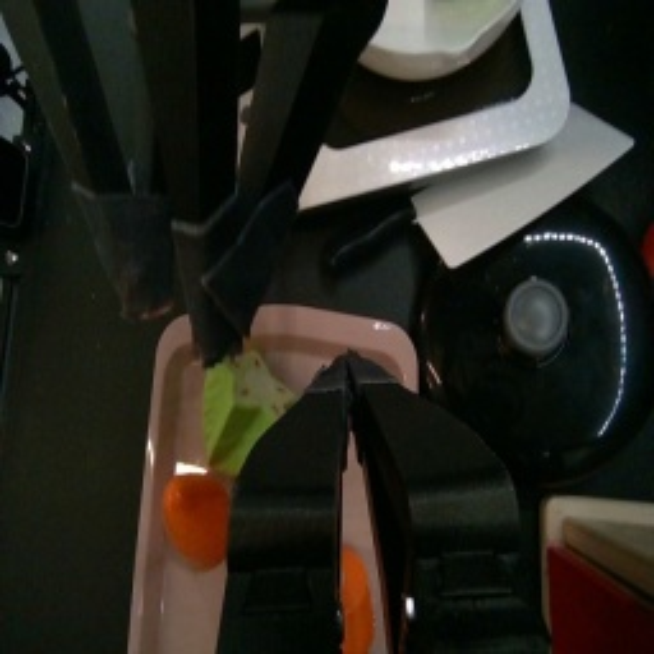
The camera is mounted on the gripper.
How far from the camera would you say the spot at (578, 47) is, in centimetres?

25cm.

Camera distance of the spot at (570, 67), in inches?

10in.

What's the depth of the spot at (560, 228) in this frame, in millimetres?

209mm.

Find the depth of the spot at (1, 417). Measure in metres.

0.25m.

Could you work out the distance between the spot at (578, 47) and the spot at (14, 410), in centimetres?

39cm.

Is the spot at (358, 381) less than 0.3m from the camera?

Yes.

